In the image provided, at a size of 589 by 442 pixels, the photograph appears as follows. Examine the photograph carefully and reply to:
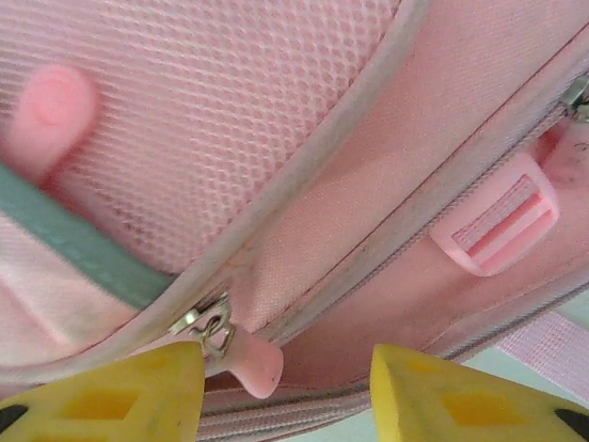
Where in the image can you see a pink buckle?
(497, 223)

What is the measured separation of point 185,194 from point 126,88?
0.021 m

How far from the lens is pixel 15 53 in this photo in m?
0.069

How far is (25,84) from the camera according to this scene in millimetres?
70

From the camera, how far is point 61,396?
0.217 feet

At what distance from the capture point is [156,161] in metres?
0.075

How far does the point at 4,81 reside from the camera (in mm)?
70

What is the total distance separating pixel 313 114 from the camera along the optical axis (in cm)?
7.4

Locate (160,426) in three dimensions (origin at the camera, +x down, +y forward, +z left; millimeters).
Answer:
(33, 66, 21)

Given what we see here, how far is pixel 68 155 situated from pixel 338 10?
0.054 metres

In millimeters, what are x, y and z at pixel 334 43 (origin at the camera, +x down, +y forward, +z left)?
(-31, 72, -7)

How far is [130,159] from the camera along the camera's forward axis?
0.075 m

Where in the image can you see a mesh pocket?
(241, 84)

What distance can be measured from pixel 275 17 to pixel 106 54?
3.0 cm

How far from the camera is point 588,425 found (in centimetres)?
6.5
